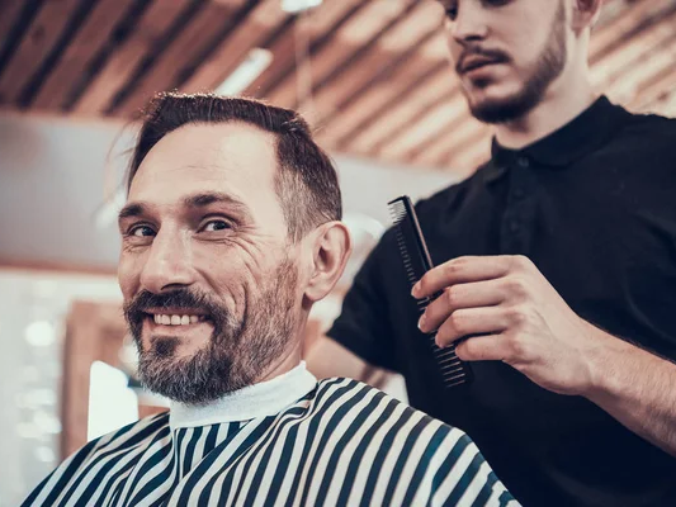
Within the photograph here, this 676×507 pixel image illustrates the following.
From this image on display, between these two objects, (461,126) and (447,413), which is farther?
(461,126)

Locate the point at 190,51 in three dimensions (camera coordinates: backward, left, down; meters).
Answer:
(-4.48, 0.74, -1.01)

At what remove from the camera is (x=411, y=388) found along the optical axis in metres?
1.75

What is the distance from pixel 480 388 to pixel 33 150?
14.0ft

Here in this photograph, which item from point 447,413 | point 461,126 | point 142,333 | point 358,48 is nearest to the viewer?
point 142,333

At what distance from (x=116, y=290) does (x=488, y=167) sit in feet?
12.6

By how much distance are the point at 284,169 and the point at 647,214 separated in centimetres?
62

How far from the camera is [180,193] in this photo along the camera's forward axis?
1.38 metres

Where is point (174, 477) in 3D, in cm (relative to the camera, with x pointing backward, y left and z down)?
(-137, 25, 34)

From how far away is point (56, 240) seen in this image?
5177 mm

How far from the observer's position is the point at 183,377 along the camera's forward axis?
4.34 feet

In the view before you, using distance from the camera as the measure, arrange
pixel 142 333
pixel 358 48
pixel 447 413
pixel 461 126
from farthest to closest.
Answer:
pixel 461 126, pixel 358 48, pixel 447 413, pixel 142 333

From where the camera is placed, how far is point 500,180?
1741 mm

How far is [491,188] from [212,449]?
0.76 m

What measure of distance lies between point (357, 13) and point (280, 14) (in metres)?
0.36

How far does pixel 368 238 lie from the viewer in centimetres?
476

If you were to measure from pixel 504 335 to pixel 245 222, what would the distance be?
439 millimetres

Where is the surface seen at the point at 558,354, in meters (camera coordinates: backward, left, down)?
(-1.20, -0.29, 0.13)

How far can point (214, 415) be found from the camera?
4.54 feet

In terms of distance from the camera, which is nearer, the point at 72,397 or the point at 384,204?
the point at 72,397

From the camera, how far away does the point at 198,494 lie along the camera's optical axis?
128 cm

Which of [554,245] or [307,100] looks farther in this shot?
[307,100]

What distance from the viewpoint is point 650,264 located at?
150 cm
